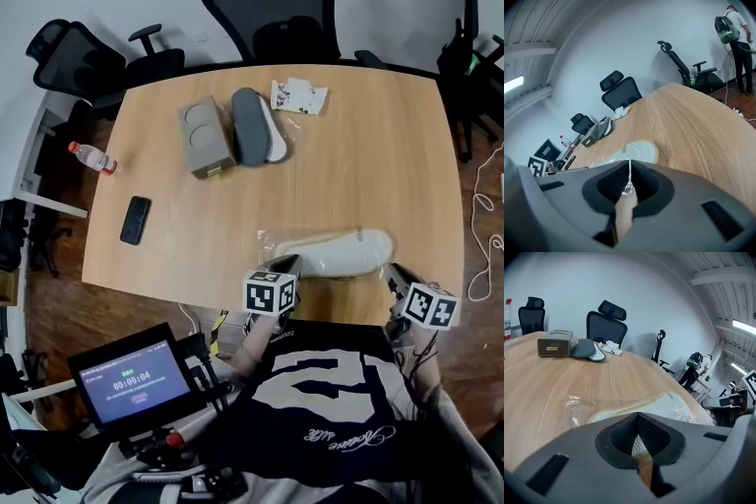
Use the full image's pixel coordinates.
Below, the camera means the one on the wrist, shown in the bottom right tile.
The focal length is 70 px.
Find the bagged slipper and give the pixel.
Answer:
(674, 407)

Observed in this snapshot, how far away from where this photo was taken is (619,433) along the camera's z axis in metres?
0.067

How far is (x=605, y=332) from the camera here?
0.786m

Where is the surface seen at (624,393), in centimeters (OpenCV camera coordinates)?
(-1.6, 4.5, 20.6)

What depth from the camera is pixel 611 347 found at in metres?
0.453

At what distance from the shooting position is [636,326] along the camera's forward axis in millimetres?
1213

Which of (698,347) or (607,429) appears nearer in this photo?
(607,429)

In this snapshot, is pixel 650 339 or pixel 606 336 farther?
pixel 650 339

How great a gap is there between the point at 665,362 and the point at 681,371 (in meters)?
0.948

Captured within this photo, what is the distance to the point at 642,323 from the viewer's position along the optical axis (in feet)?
3.968

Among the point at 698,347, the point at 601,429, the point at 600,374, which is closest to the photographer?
the point at 601,429

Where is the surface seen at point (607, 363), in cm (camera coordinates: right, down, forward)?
(-10.0, -6.4, 32.3)

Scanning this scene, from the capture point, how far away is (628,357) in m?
0.520

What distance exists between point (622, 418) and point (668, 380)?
438 mm

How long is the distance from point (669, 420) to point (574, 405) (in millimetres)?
164

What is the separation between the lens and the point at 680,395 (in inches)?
13.08

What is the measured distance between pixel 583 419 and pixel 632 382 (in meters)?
0.193

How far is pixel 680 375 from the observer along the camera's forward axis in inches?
82.55
